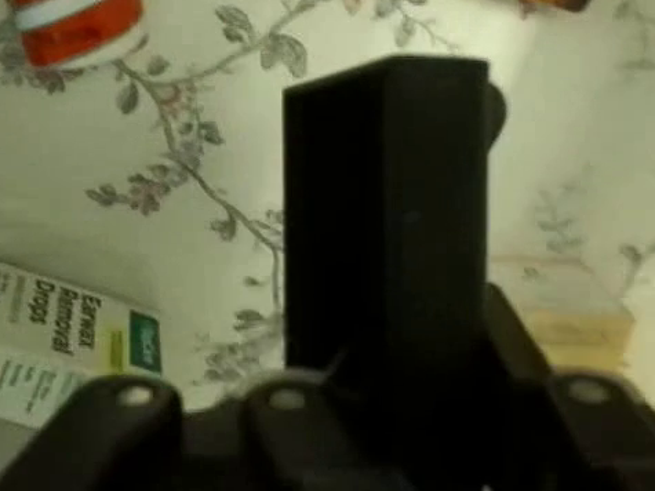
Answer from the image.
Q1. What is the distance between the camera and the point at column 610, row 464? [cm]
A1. 10.9 cm.

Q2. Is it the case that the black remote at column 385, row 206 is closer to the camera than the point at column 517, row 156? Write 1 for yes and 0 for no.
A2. 1

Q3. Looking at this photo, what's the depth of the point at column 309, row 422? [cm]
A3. 12.3 cm.

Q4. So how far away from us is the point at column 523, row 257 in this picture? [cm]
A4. 35.2 cm.

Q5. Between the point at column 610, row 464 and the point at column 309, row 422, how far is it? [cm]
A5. 3.5 cm.

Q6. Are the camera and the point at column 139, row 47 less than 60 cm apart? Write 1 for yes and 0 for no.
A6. 1

